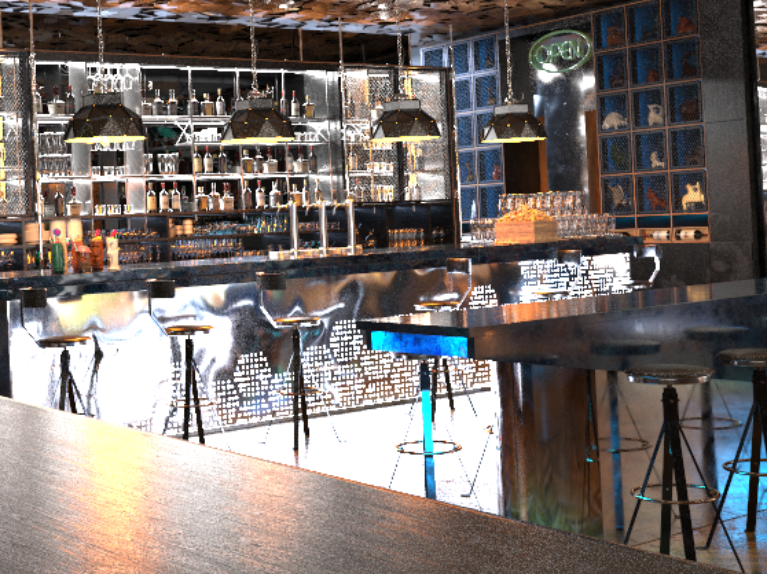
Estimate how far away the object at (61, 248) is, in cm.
826.4
